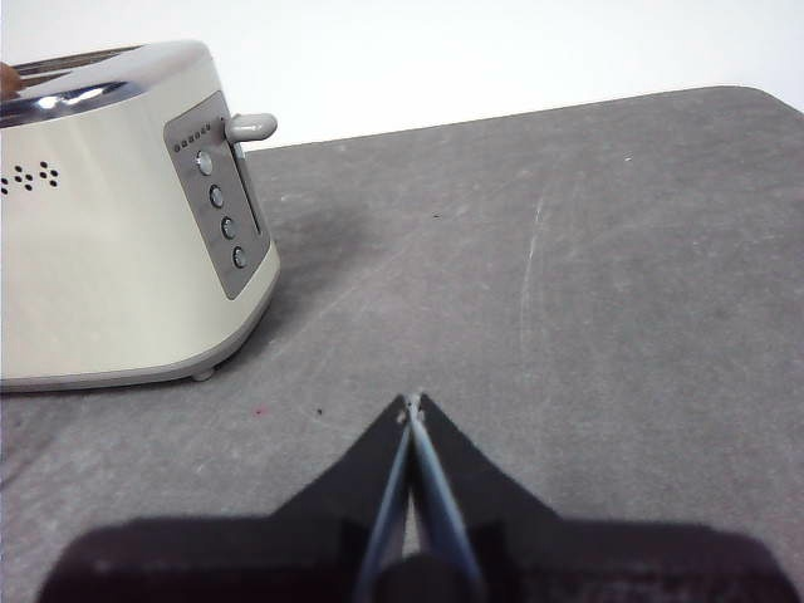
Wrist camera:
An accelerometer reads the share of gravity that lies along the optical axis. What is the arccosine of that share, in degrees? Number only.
58
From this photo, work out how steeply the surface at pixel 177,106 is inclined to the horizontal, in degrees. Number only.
89
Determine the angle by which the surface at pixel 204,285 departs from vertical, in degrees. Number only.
1
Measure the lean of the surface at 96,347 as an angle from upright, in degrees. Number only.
2
